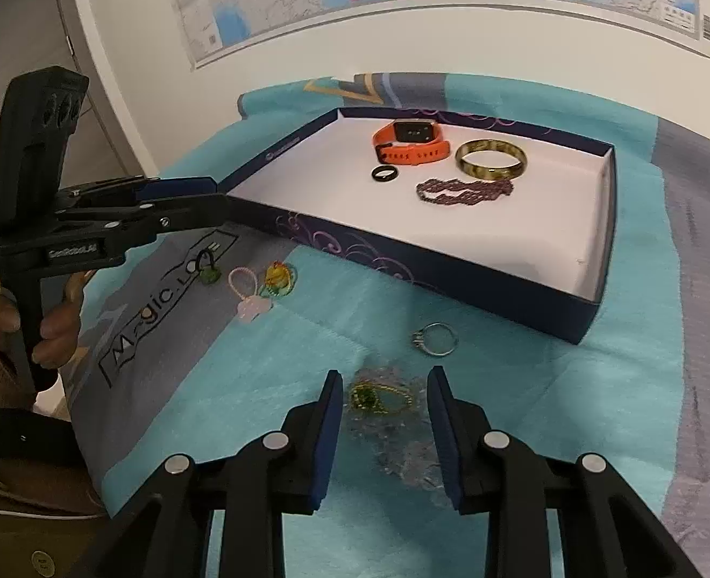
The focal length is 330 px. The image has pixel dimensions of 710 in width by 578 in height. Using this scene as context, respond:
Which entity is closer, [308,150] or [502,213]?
[502,213]

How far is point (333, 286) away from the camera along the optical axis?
0.198 metres

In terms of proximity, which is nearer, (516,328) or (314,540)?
(314,540)

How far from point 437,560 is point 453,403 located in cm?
6.8

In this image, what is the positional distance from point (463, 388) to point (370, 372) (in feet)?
0.146

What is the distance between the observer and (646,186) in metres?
0.186

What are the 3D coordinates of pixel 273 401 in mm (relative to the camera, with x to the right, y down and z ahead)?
(-41, 55, 155)

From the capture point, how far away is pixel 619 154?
0.245 m

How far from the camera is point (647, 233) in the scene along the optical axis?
161mm

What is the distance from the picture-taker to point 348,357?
0.162m

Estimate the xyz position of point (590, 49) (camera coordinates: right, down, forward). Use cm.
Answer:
(23.7, -25.6, 20.8)

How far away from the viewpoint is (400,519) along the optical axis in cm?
10.5

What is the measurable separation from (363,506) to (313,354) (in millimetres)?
81

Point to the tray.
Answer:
(604,227)

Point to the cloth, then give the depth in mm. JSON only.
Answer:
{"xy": [165, 297], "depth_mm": 234}

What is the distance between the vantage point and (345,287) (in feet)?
0.638

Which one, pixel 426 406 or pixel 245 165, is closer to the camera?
pixel 426 406

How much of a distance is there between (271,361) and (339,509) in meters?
0.086

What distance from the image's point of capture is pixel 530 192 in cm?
21.3
